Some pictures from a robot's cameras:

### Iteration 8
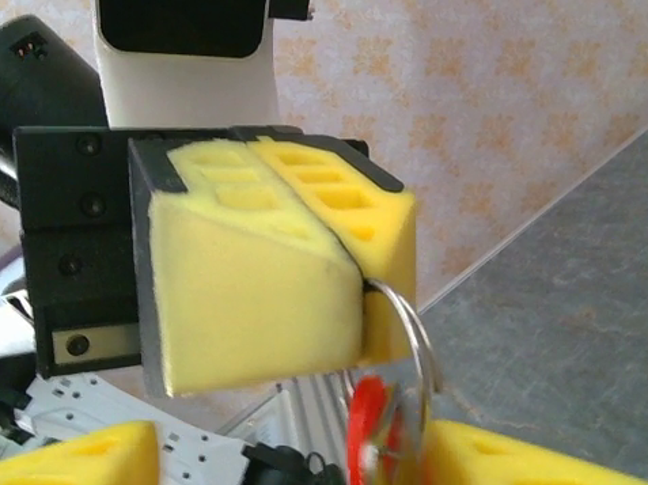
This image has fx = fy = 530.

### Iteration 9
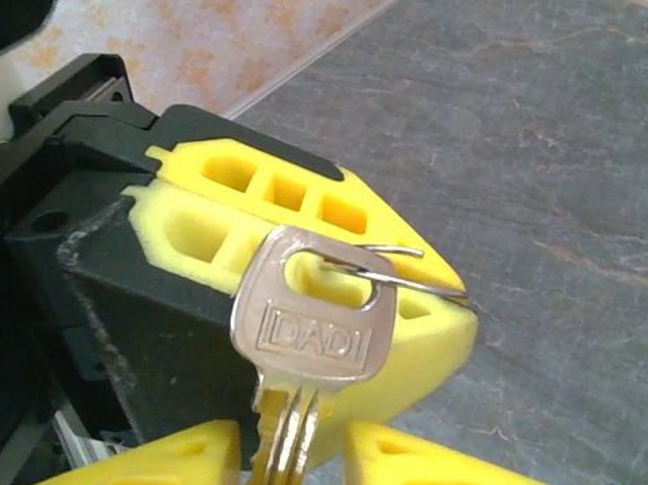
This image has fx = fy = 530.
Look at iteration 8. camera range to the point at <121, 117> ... 13.8cm
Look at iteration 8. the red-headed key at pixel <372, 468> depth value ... 7.3cm
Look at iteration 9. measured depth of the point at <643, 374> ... 39.3cm
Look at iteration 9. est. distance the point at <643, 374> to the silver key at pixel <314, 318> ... 39.8cm
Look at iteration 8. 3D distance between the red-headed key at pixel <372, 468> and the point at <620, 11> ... 79.9cm
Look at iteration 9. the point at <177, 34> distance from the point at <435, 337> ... 62.2cm
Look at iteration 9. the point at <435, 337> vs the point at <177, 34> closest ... the point at <435, 337>
